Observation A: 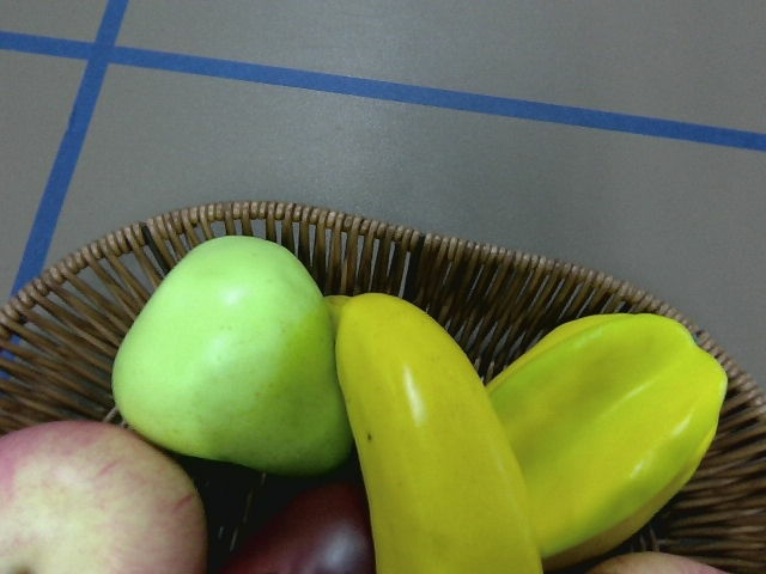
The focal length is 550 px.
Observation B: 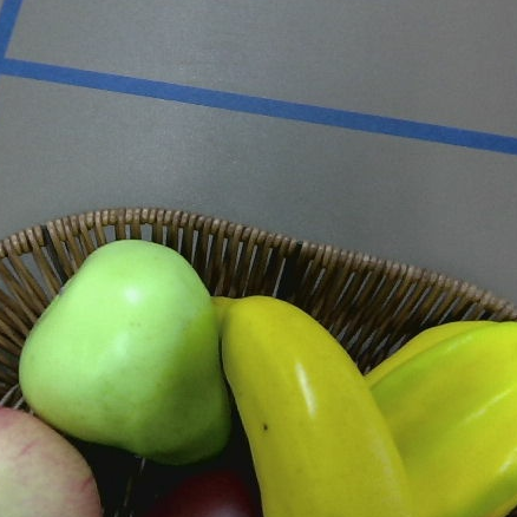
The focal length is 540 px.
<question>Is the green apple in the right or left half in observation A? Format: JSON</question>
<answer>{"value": "left"}</answer>
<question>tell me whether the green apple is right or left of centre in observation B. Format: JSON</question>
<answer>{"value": "left"}</answer>
